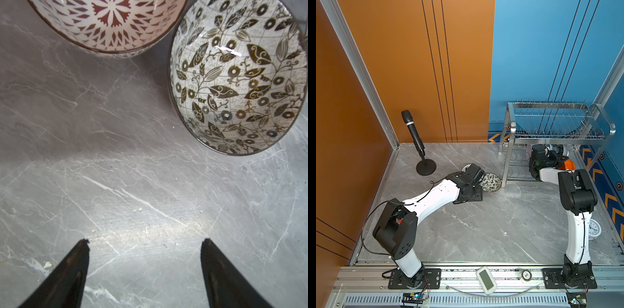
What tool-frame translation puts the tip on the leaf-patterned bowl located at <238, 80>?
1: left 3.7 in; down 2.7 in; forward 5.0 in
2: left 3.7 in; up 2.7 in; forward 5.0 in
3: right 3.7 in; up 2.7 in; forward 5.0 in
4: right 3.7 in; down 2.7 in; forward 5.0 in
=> 3
